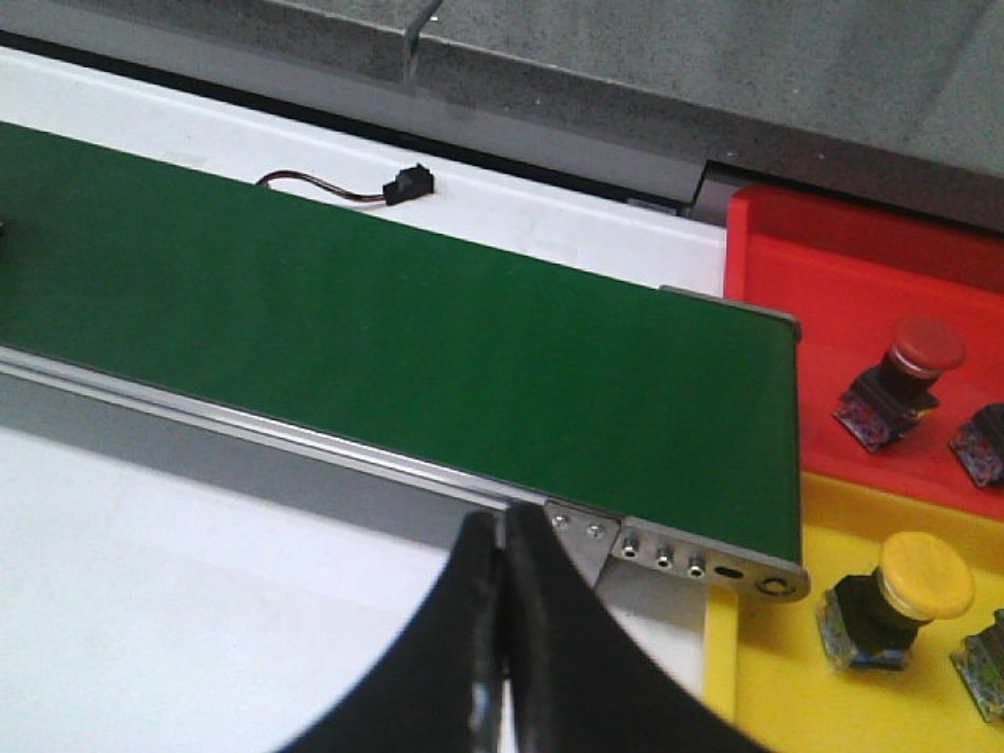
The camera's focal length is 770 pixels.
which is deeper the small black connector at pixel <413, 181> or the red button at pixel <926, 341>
small black connector
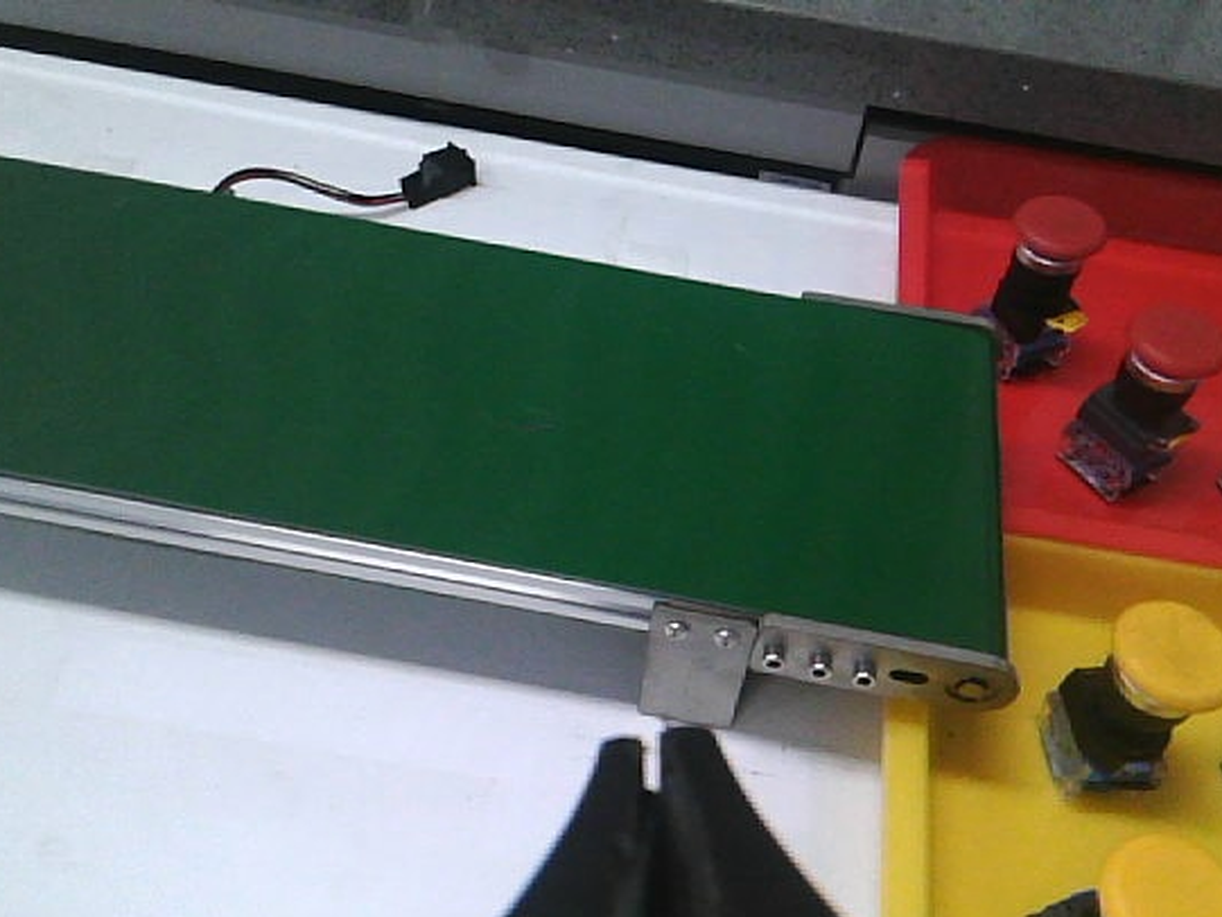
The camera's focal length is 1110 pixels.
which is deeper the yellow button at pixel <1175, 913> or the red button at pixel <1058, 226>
red button
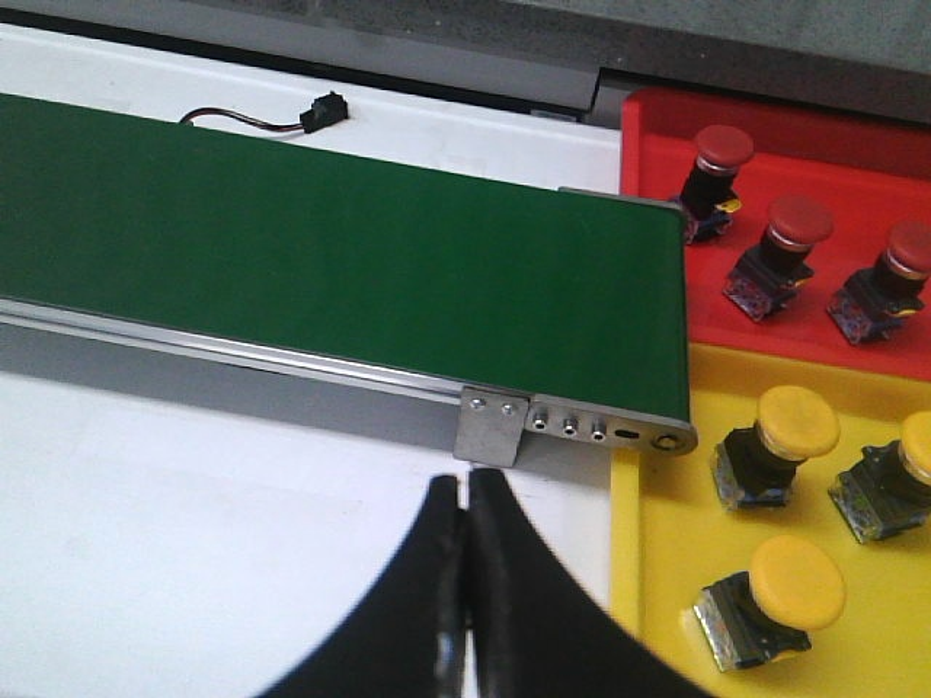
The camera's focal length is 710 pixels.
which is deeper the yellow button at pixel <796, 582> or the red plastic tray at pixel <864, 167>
red plastic tray
